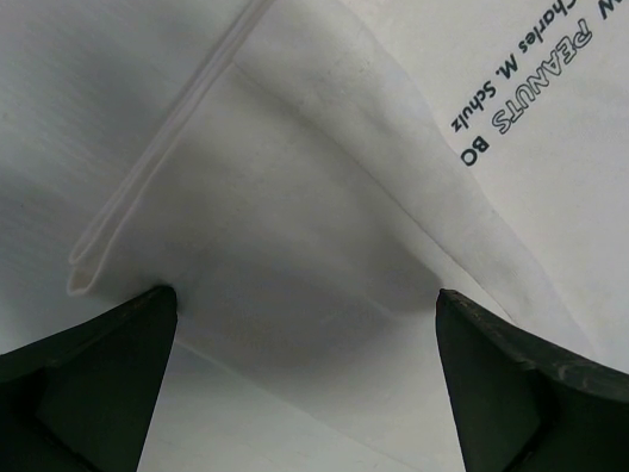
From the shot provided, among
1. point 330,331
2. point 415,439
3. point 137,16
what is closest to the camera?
point 137,16

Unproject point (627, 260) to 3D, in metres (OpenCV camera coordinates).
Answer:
(0.118, 0.009, 0.174)

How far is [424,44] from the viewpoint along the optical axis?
0.130 metres

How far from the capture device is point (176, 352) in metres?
0.163

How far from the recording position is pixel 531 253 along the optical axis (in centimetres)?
16.6

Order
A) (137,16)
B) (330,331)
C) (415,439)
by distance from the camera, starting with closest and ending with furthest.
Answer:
(137,16)
(330,331)
(415,439)

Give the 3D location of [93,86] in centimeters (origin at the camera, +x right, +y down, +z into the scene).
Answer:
(-5.8, -3.9, 12.3)

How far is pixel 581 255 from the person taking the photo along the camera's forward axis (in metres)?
0.170

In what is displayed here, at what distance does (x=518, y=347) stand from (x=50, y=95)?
0.420ft

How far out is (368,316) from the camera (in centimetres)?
16.8

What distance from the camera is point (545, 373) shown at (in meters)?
0.079

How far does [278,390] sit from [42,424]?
0.345 feet

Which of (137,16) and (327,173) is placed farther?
(327,173)

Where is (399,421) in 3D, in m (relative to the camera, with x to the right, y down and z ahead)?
(0.036, 0.078, 0.193)

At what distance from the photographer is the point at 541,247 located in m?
0.166

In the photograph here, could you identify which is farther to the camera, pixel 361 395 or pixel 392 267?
pixel 361 395

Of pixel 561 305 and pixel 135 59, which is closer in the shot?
pixel 135 59

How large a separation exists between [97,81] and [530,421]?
12.6cm

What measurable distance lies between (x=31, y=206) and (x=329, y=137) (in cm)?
8.8

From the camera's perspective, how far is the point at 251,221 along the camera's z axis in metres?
0.146

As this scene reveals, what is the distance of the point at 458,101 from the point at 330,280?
2.73 inches

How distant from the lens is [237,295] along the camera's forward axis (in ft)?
0.513

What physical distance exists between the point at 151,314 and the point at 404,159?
0.285 ft
